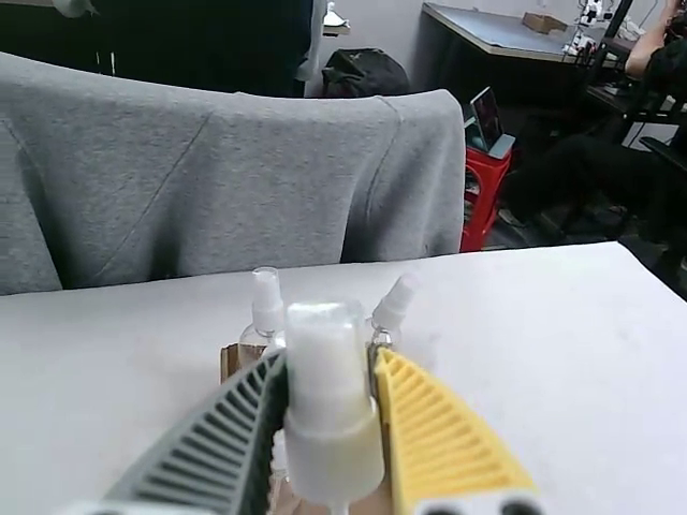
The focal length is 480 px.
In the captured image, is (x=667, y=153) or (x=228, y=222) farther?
(x=667, y=153)

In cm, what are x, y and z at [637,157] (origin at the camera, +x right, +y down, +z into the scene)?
(93.1, -32.4, 154.7)

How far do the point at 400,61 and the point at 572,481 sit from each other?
1929mm

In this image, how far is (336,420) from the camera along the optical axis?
116 millimetres

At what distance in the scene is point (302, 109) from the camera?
1.466 feet

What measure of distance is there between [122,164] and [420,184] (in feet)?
1.01

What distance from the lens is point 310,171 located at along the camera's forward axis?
0.47 meters

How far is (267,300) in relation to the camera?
327 millimetres

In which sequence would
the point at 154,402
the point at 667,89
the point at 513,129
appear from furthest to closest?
the point at 513,129, the point at 667,89, the point at 154,402

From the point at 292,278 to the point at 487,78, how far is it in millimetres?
1669

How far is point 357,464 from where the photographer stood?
0.400 feet

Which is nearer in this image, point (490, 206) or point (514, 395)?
point (514, 395)

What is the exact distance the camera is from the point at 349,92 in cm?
173.2

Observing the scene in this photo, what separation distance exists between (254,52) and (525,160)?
1.39 meters

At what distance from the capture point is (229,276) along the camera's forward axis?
0.52 m

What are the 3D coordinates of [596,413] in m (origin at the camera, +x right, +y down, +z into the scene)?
(0.243, 0.149, 0.470)

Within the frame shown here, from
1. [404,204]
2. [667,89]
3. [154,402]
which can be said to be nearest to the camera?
[154,402]

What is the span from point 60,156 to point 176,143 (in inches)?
3.84

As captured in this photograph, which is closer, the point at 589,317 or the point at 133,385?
the point at 133,385

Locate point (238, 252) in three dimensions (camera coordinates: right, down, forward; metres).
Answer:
(-0.110, -0.007, 0.505)

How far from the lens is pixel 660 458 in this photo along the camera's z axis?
1.447 ft

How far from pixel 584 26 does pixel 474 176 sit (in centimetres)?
74.3

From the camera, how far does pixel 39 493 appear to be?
1.098 feet
